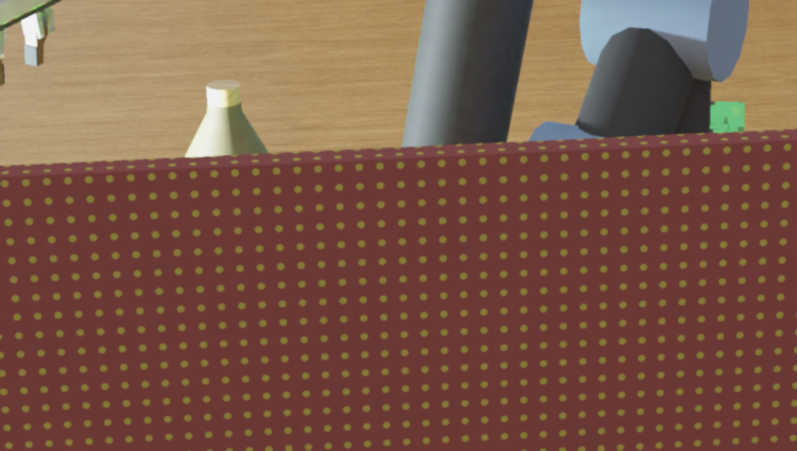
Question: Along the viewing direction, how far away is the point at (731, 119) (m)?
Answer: about 2.02 metres

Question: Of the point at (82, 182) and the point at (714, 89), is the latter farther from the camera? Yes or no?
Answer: yes

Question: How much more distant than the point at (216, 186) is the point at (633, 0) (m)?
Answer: about 0.30 metres

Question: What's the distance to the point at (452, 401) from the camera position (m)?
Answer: about 1.39 metres

